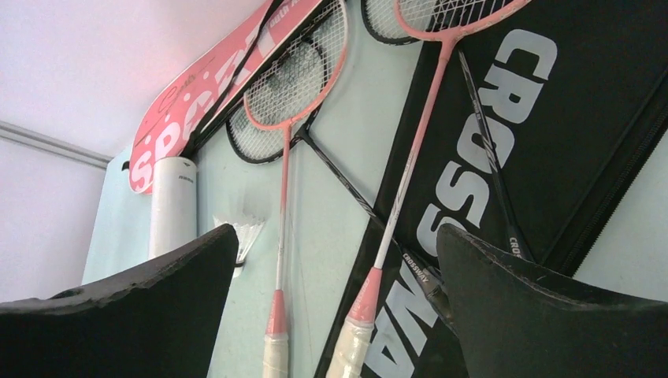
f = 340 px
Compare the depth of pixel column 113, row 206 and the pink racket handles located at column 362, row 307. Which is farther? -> Pixel column 113, row 206.
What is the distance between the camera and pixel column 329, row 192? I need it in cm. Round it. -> 38 cm.
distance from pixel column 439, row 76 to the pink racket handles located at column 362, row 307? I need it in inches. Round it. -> 8 in.
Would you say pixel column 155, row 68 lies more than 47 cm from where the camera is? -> Yes.
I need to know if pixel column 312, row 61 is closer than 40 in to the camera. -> Yes.
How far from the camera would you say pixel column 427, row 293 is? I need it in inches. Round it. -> 11 in.
